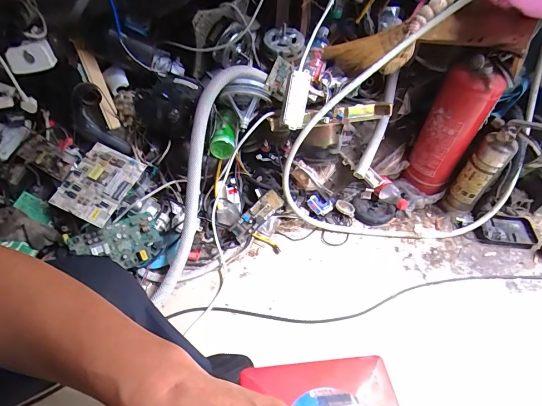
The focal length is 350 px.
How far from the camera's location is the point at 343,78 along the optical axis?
102.2 centimetres

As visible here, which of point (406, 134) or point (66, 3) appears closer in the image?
point (66, 3)

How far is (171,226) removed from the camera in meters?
0.98

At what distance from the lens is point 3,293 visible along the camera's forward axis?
0.28m

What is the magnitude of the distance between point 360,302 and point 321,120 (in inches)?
19.59

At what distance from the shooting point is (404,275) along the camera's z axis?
0.99 m

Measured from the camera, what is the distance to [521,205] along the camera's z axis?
1154 mm

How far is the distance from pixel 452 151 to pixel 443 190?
165mm

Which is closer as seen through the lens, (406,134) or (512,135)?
(512,135)

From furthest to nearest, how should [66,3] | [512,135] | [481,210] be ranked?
1. [481,210]
2. [512,135]
3. [66,3]

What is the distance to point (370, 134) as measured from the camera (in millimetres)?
1115

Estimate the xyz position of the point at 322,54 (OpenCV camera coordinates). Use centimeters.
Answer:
(15.7, -45.1, 105.6)

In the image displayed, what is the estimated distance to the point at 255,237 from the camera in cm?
102.8

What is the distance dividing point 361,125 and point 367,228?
0.32 metres

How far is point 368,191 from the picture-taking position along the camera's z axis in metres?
1.12

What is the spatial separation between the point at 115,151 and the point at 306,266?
1.991 ft

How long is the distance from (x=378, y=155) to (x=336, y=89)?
9.89 inches

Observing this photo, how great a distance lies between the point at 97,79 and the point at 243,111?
38.9cm

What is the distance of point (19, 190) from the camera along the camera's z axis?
876 millimetres

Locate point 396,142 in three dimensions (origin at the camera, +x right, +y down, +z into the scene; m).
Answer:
(0.410, -0.197, 1.133)

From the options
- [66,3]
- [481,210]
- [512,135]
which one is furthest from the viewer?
[481,210]

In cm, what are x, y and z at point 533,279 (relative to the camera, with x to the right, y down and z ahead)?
(76.7, 22.2, 101.4)

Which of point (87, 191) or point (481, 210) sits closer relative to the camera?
point (87, 191)
